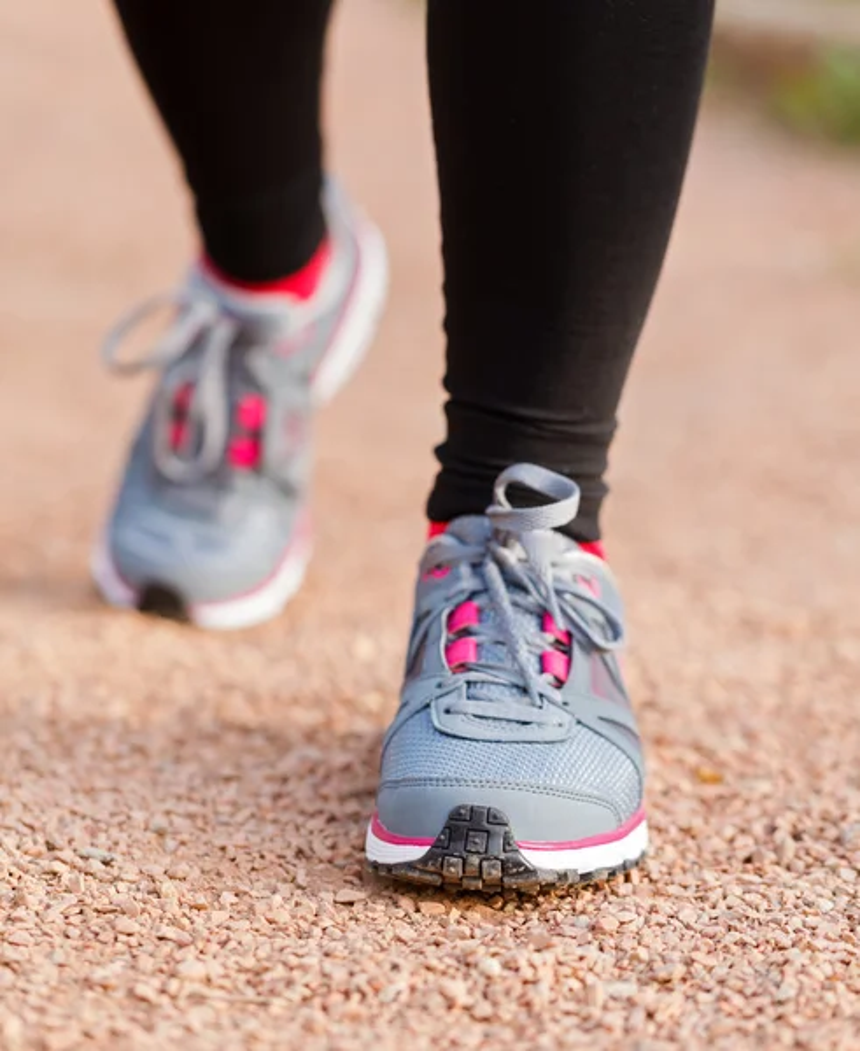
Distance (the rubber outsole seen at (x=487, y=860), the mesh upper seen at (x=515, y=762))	39 millimetres.
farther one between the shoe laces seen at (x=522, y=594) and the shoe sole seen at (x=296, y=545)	The shoe sole.
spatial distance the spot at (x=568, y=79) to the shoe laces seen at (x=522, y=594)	182 millimetres.
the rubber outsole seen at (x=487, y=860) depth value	772 millimetres.
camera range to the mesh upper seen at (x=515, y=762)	796 millimetres.
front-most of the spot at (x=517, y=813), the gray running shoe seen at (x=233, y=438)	The spot at (x=517, y=813).
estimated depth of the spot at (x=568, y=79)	788 millimetres.
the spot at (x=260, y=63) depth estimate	1027 millimetres.
